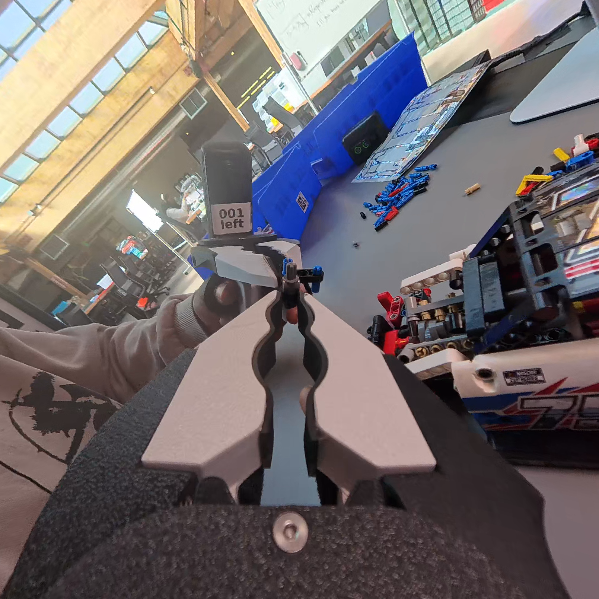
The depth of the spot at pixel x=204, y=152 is 0.27 m.
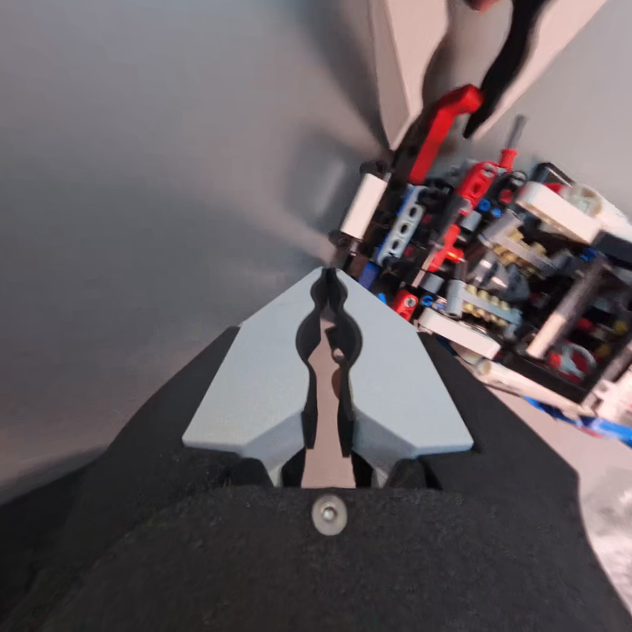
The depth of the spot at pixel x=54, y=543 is 0.16 m.
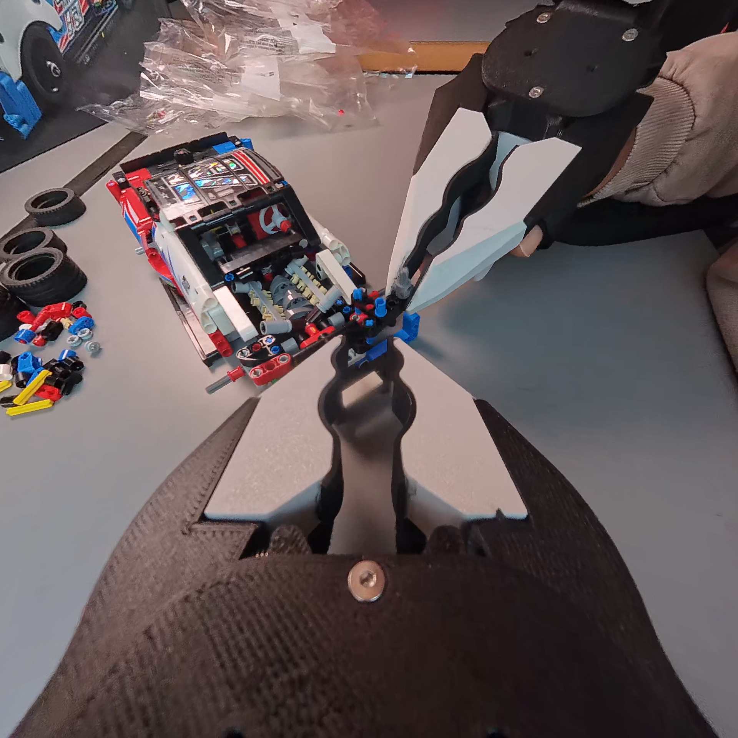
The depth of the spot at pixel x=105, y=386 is 0.20 m.
